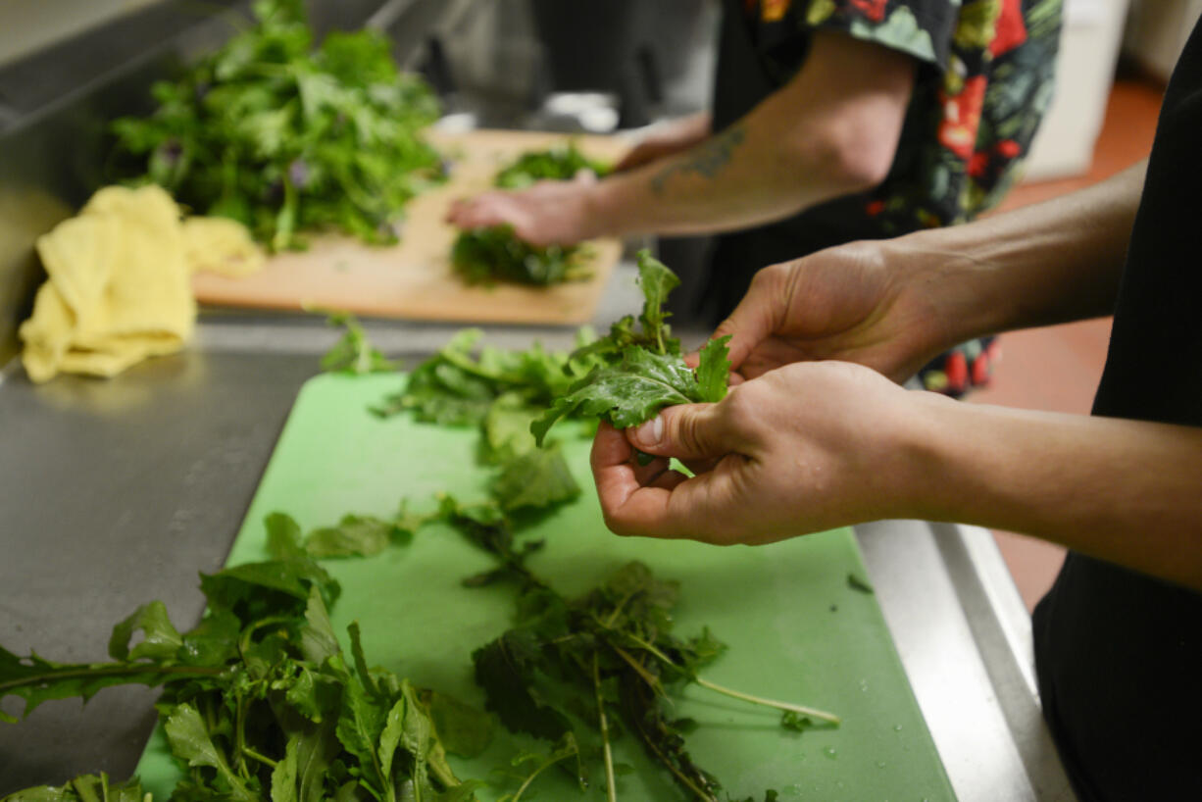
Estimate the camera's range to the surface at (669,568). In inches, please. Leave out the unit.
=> 32.2
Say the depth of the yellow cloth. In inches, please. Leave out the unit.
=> 40.3
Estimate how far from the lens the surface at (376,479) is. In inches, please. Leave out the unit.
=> 35.2
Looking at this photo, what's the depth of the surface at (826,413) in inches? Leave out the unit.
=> 24.8
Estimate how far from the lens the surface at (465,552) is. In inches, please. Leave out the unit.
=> 32.9
